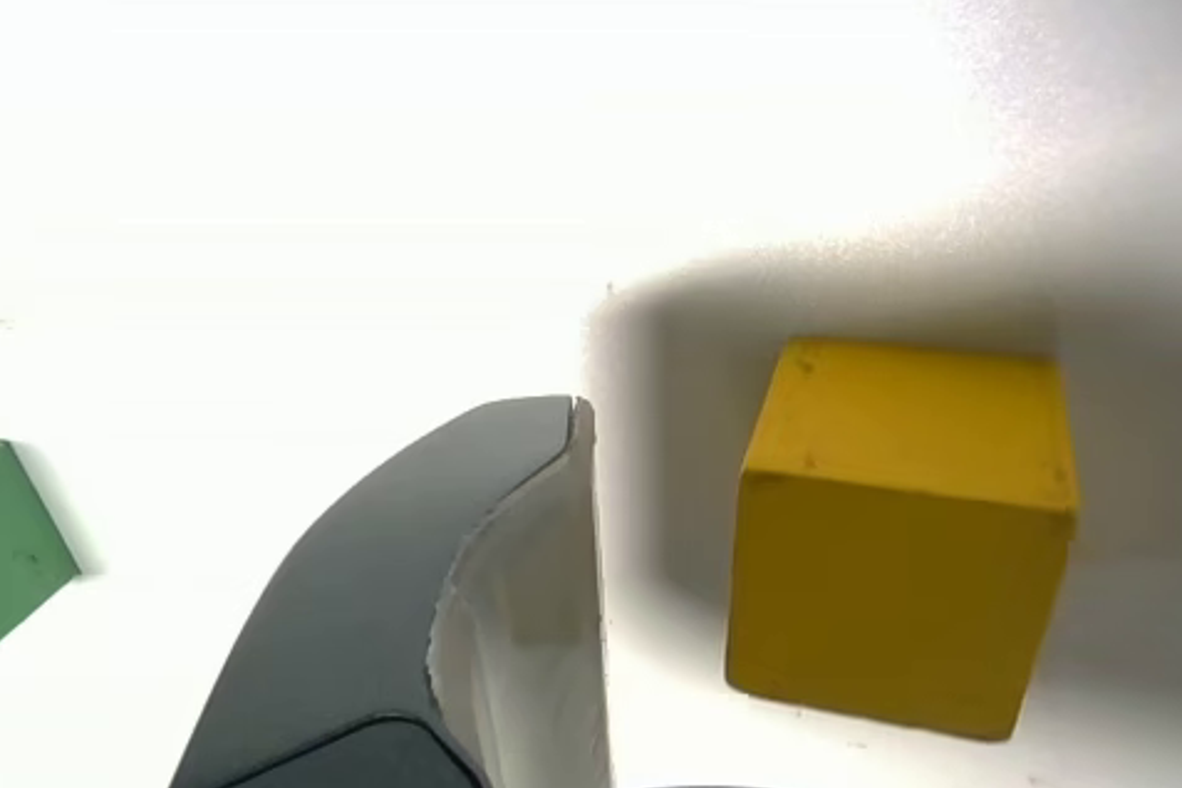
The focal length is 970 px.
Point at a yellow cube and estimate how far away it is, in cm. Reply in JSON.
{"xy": [905, 489], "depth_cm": 11.8}
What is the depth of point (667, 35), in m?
0.134
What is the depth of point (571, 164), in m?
0.149
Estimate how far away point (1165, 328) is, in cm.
13.5
